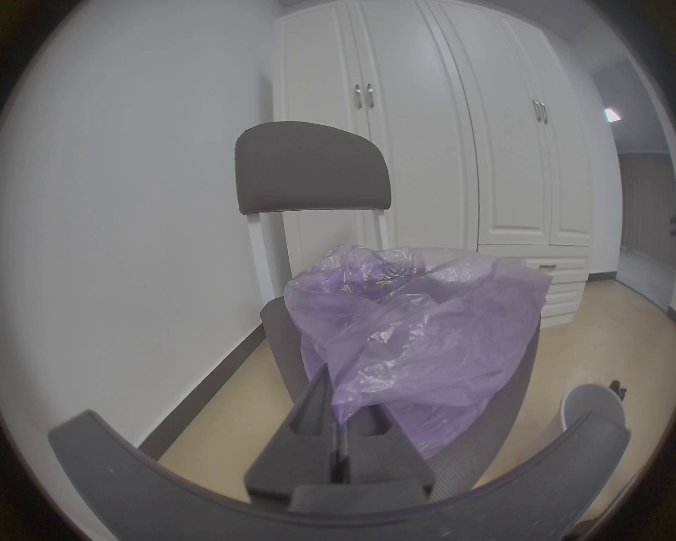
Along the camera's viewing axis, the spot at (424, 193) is 23.6 inches out.
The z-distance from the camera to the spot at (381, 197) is 18.0 inches.
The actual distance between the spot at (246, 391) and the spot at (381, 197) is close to 32.1 inches.
